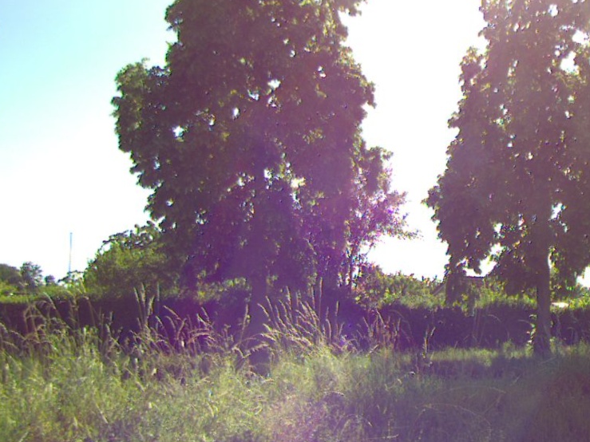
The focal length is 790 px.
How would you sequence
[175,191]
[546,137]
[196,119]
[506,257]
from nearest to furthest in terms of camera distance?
[196,119] < [175,191] < [546,137] < [506,257]

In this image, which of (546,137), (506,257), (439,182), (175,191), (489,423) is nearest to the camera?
(489,423)

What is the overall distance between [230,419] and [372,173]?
19.7 meters

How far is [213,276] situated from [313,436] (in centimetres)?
1820

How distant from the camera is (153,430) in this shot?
5.37 meters

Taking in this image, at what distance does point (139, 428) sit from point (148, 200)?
61.9ft

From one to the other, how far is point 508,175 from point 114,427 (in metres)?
24.8

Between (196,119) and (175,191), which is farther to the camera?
(175,191)

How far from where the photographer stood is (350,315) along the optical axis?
1100 inches

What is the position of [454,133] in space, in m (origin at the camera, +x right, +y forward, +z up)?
(5.88, 28.82, 3.07)

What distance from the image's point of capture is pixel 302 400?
22.2 feet

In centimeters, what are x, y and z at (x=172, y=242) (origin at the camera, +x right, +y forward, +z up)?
(-341, 2254, -62)

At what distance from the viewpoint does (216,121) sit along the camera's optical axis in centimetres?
2271

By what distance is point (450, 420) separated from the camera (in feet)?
21.9

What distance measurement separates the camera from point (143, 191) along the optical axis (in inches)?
931

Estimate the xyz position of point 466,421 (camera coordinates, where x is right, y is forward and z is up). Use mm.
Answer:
(1489, 6585, -1661)

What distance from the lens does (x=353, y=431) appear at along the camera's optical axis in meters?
5.83

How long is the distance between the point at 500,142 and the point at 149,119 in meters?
15.0

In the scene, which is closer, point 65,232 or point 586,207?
point 586,207

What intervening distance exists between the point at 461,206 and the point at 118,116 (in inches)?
436

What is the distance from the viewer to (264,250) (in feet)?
75.1

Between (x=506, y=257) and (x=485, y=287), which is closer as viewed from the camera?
(x=506, y=257)

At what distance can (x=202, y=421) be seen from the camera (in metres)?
5.77
